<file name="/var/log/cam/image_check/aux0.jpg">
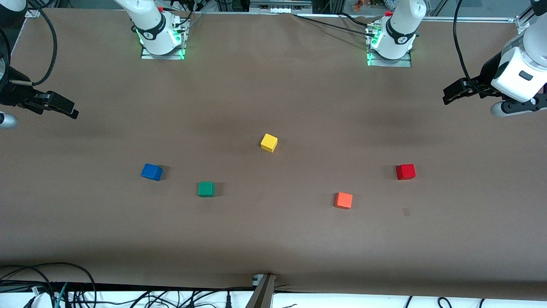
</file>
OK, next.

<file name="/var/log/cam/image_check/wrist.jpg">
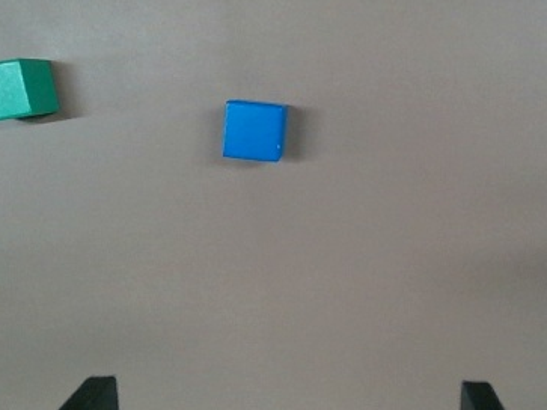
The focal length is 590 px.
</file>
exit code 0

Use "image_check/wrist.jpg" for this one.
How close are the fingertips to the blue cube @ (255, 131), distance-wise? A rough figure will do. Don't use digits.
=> thirty-seven centimetres
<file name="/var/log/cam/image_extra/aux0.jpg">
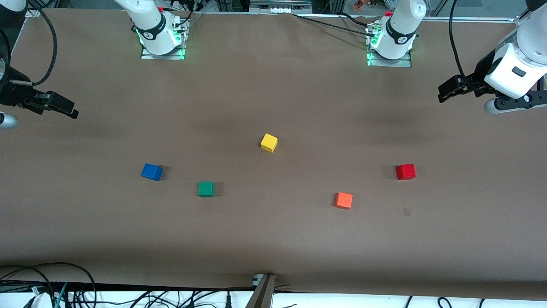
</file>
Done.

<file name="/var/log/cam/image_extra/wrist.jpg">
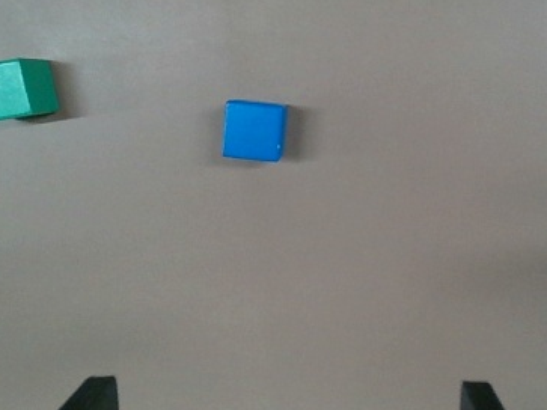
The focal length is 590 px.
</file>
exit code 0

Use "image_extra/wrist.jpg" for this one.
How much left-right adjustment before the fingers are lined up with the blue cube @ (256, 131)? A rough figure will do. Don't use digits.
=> five centimetres to the left
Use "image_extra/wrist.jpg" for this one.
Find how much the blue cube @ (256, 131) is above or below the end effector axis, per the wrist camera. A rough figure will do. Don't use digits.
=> six centimetres up
